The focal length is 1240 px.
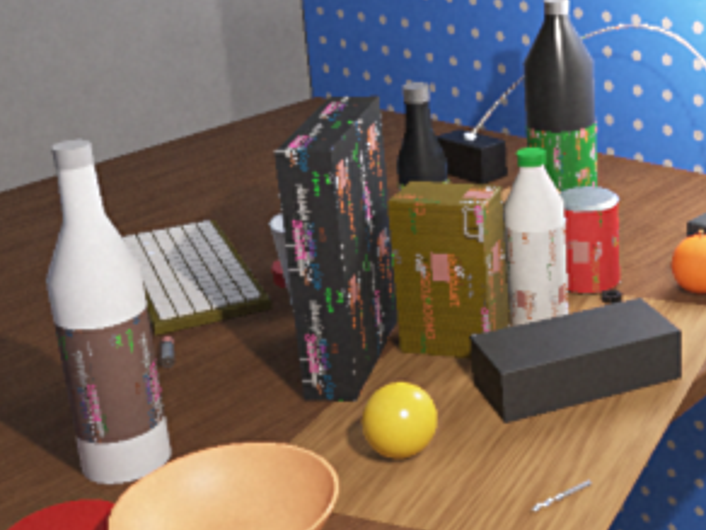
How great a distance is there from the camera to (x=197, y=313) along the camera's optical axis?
145.9 cm

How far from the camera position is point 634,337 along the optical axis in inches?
46.82

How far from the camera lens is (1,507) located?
1.159 meters

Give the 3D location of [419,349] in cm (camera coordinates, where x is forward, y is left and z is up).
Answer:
(132.7, -7.2, -8.9)

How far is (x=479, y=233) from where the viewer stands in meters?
1.243

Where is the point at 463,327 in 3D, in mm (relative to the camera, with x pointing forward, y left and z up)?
(1294, -115, -65)

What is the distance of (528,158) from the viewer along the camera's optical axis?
1.285 metres

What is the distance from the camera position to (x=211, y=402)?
1288 mm

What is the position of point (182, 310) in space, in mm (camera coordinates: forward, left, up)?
(1462, 185, -50)

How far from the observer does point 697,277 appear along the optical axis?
1.356 metres

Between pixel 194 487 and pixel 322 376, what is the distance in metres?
0.196

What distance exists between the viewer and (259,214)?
1786 mm

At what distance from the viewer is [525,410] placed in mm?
1176
